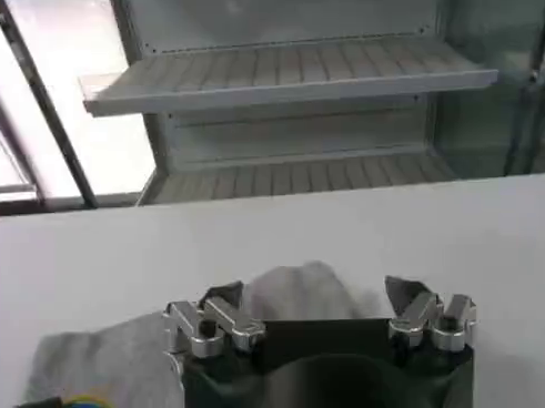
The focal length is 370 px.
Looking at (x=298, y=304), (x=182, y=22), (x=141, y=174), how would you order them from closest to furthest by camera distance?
(x=298, y=304) < (x=182, y=22) < (x=141, y=174)

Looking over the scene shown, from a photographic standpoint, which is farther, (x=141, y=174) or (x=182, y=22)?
(x=141, y=174)

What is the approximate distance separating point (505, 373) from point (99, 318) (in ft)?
0.764

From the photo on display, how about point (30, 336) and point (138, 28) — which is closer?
point (30, 336)

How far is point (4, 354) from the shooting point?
0.223 meters

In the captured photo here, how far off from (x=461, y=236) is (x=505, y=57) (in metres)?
0.695

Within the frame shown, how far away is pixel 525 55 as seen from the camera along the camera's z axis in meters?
0.676

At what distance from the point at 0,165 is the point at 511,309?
2012 mm

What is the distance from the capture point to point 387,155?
1229 mm

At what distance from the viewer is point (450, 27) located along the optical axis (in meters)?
0.993

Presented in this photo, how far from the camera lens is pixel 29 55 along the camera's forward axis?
0.701m

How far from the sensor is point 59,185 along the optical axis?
5.620 ft

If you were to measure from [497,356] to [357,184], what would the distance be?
96.1cm

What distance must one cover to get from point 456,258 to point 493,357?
0.244 feet

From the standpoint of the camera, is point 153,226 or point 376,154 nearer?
point 153,226

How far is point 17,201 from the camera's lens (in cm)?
177.8

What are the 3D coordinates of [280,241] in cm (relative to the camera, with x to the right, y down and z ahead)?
(0.6, 2.8, 27.6)

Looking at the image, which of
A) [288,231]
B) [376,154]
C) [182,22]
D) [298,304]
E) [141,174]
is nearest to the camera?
[298,304]

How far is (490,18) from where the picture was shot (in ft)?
2.597

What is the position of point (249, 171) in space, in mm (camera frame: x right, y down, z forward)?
(-75, -109, 1251)

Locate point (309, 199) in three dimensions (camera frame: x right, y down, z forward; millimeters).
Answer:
(32, -4, 319)

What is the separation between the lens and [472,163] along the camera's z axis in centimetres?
92.9

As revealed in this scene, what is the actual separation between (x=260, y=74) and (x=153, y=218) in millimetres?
642
